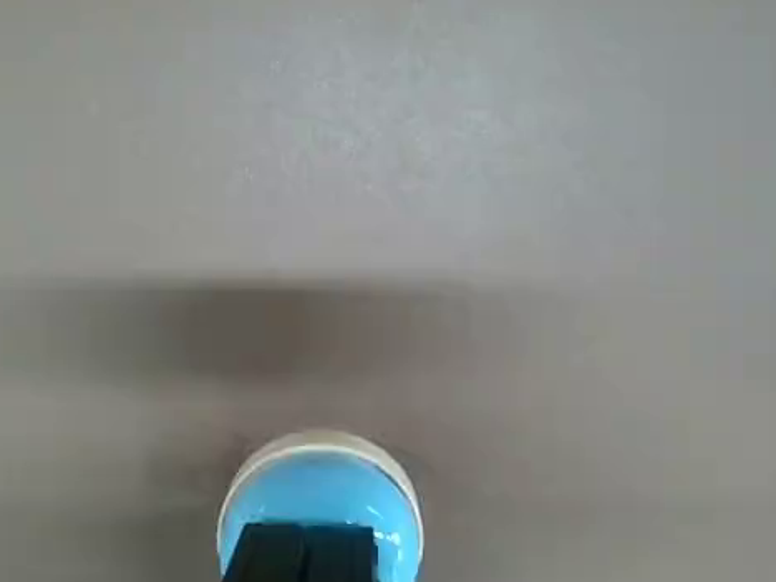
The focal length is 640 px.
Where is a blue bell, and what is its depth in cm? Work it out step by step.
Position in the image: (320, 499)
Endpoints: (228, 492), (422, 530)
Span in the image = sqrt((422 - 228)^2 + (530 - 492)^2) = 198 px
True span ≈ 5.7 cm
Distance = focal length * true span / span in the image = 640 * 5.7 / 198 = 18.4 cm
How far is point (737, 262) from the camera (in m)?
0.19
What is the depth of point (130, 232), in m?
0.18
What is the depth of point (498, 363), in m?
0.19
